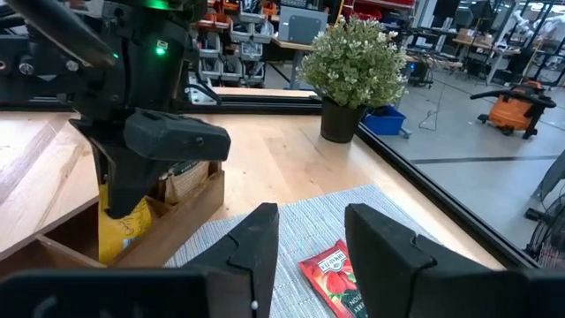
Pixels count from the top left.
**Question:** To get the red sachet at pixel (340,270) straight ahead of the gripper, up or down in its camera view?
**Answer:** Down.

**Question:** From where this photo was taken, how far away is the red sachet at pixel (340,270) in centimetres? Round it.
**Answer:** 28 centimetres.

**Question:** lateral delta fingertips to the red sachet at pixel (340,270)
Answer in centimetres. Round it.
**Answer:** Right: 4 centimetres.

